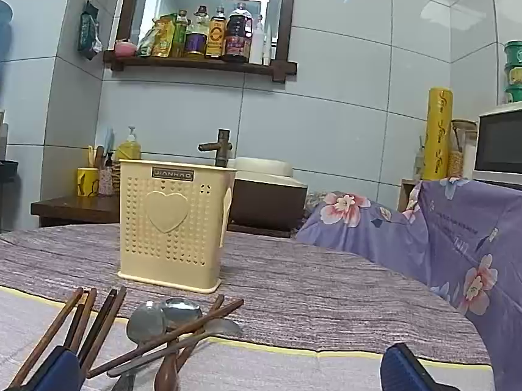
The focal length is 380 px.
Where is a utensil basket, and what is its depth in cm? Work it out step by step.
Pixel: (172, 206)
Edge pixels: (120, 218), (224, 232)
Size in the image = √((224 − 120)² + (232 − 218)²) = 105 px
True size ≈ 13.5 cm
Depth = focal length × true size ÷ size in the image = 380 × 13.5 ÷ 105 = 48.9 cm
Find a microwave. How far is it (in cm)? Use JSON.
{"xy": [521, 137], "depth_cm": 76.8}
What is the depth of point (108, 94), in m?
1.439
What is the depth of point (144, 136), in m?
1.465
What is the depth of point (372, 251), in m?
0.958
